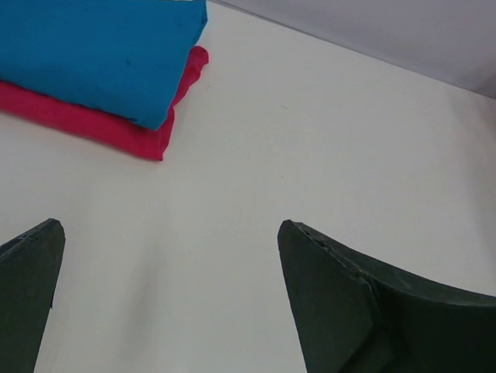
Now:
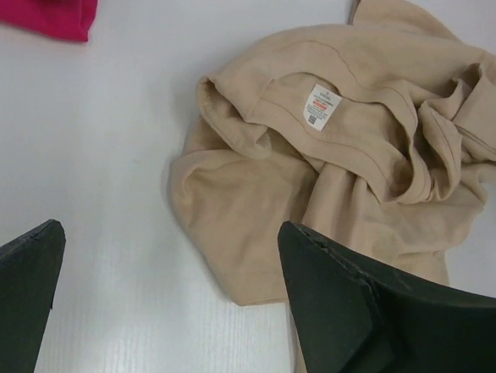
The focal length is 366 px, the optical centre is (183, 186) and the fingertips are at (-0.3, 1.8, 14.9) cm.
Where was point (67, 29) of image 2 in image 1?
[149, 151]
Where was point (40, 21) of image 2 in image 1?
[132, 145]
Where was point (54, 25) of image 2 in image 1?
[141, 148]
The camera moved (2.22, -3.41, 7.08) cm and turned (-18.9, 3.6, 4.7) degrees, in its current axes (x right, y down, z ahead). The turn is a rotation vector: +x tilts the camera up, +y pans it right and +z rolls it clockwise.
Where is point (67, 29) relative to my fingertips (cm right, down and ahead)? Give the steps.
Same point in image 1: (149, 151)
Lens distortion: small
Corrected for the turn = (149, 151) rotated by (18.9, -3.6, -4.7) degrees = (113, 24)
Shift in x = 113 − 67 = 46 px
Pixels from centre = 113 − 183 = -70 px
Depth = (focal length × move right − pixels from centre × move ahead) ÷ shift = (366 × 2.22 − (-70) × 7.08) ÷ 46 = (812.52 − (-495.6)) ÷ 46 = 1308.12 ÷ 46 = 28.4 cm
Right of the camera = (x − centre x) × depth ÷ focal length = (67 − 183) × 28.4 ÷ 366 = -9.0 cm
Down from the camera = (y − centre y) × depth ÷ focal length = (29 − 186) × 28.4 ÷ 366 = -12.2 cm
Offset = (right, down, depth) − fingertips = (-9.0, -12.2, 28.4) − (-0.3, 1.8, 14.9) = (-8.7, -14.0, 13.5) cm
Would the fingertips close on that exact spot? no
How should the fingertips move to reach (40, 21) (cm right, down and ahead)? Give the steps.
Same point in image 1: (132, 145)
Lens distortion: small
Corrected for the turn = (132, 145) rotated by (18.9, -3.6, -4.7) degrees = (93, 18)
Shift in x = 93 − 40 = 53 px
Pixels from centre = 93 − 183 = -90 px
Depth = (focal length × move right − pixels from centre × move ahead) ÷ shift = (366 × 2.22 − (-90) × 7.08) ÷ 53 = (812.52 − (-637.2)) ÷ 53 = 1449.72 ÷ 53 = 27.4 cm
Right of the camera = (x − centre x) × depth ÷ focal length = (40 − 183) × 27.4 ÷ 366 = -10.7 cm
Down from the camera = (y − centre y) × depth ÷ focal length = (21 − 186) × 27.4 ÷ 366 = -12.4 cm
Offset = (right, down, depth) − fingertips = (-10.7, -12.4, 27.4) − (-0.3, 1.8, 14.9) = (-10.4, -14.2, 12.5) cm
Would the fingertips close on that exact spot? no
